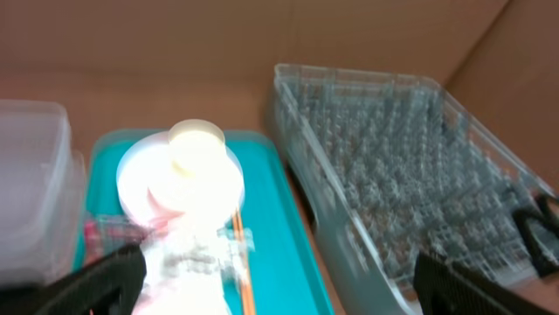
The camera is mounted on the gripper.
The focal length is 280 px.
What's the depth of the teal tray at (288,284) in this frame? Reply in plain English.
Looks like 38.9 cm.
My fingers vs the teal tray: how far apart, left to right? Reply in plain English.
About 1.2 cm to the right.
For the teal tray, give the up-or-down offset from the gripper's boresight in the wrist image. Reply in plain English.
Jog 25.5 cm down.
